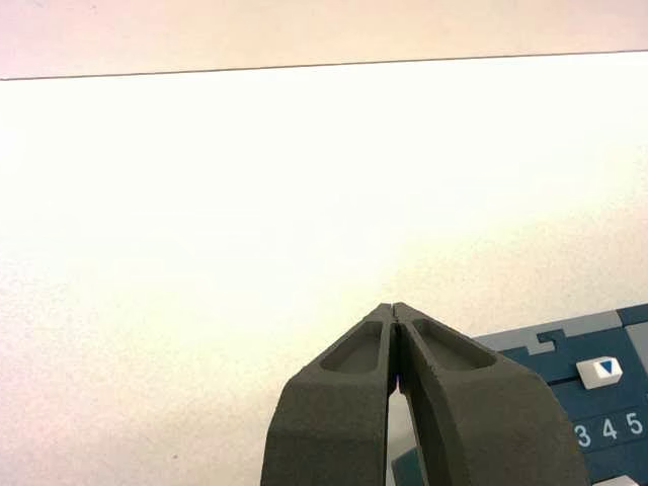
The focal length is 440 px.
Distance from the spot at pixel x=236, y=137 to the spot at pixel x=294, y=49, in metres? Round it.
0.12
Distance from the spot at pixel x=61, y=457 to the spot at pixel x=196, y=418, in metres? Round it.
0.08
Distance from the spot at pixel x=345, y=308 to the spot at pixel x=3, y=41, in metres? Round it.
0.40
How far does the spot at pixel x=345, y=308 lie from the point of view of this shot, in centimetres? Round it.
32
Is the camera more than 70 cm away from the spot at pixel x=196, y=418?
nope
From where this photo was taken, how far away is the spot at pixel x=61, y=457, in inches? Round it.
11
